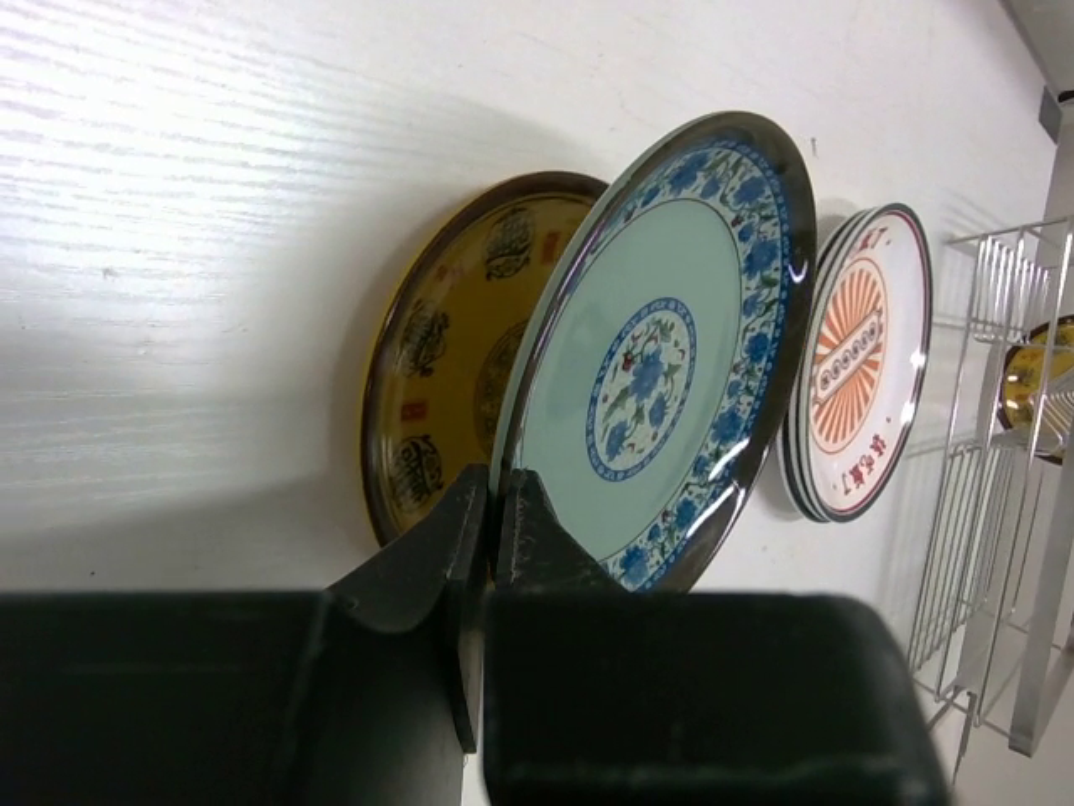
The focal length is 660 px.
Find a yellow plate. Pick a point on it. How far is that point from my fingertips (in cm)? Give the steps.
Where the fingertips would meet: at (500, 483), depth: about 14.9 cm
Yellow plate: at (472, 289), depth: about 19.8 cm
Forward = object depth - fingertip depth = 19.8 - 14.9 = 4.9 cm
Right of the fingertips: about -1.0 cm
Down from the fingertips: about -5.3 cm
Straight-line distance = sqrt(forward^2 + right^2 + down^2) = sqrt(4.9^2 + (-1.0)^2 + (-5.3)^2) = 7.3 cm
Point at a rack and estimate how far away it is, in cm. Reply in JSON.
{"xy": [985, 620], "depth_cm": 87.4}
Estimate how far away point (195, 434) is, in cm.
15.7
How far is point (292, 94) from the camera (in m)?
0.158
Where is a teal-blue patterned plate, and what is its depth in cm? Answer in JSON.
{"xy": [650, 385], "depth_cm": 18.5}
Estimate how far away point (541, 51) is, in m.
0.207
